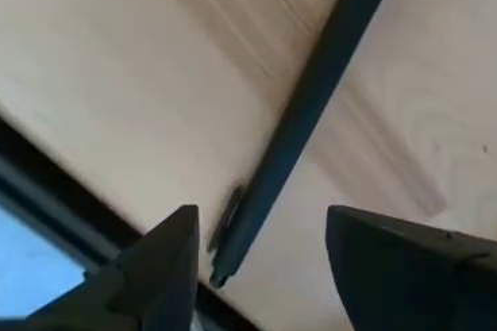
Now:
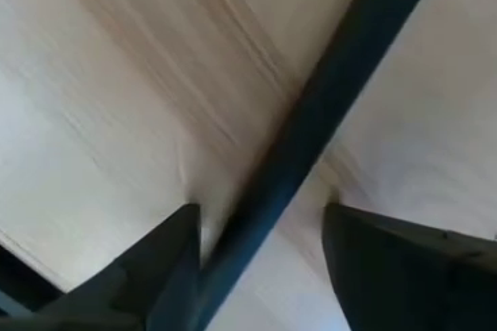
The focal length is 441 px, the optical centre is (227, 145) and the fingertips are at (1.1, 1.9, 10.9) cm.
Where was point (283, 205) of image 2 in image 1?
[309, 131]
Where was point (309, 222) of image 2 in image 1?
[333, 137]
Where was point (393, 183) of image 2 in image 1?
[398, 102]
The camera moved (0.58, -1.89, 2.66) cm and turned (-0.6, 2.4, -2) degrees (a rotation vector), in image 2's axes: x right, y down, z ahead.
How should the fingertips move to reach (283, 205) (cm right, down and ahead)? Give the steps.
Match in image 1: (309, 131)
Lens distortion: small
Corrected for the turn = (309, 131) rotated by (0.6, -2.4, 2) degrees = (291, 129)
Parallax in y = 129 − 205 = -76 px
Pixels from centre = 129 − 145 = -16 px
Depth = (focal length × move down − pixels from centre × move ahead) / parallax = (441 × (-1.89) − (-16) × 2.66) / (-76) = (-833.49 − (-42.56)) / (-76) = -790.93 / (-76) = 10.4 cm
Right of the camera = (x − centre x) × depth / focal length = (283 − 227) × 10.4 / 441 = 1.3 cm
Down from the camera = (y − centre y) × depth / focal length = (205 − 145) × 10.4 / 441 = 1.4 cm
Offset = (right, down, depth) − fingertips = (1.3, 1.4, 10.4) − (1.1, 1.9, 10.9) = (0.2, -0.5, -0.5) cm
Would closing now pinch that exact spot? yes
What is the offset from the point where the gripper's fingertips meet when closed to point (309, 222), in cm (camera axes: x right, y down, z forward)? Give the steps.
Match in image 1: (333, 137)
Lens distortion: small
Corrected for the turn = (333, 137) rotated by (0.6, -2.4, 2) degrees = (314, 136)
Parallax in y = 136 − 222 = -86 px
Pixels from centre = 136 − 145 = -9 px
Depth = (focal length × move down − pixels from centre × move ahead) / parallax = (441 × (-1.89) − (-9) × 2.66) / (-86) = (-833.49 − (-23.94)) / (-86) = -809.55 / (-86) = 9.4 cm
Right of the camera = (x − centre x) × depth / focal length = (309 − 227) × 9.4 / 441 = 1.7 cm
Down from the camera = (y − centre y) × depth / focal length = (222 − 145) × 9.4 / 441 = 1.6 cm
Offset = (right, down, depth) − fingertips = (1.7, 1.6, 9.4) − (1.1, 1.9, 10.9) = (0.6, -0.3, -1.5) cm
Would closing now pinch that exact spot? yes
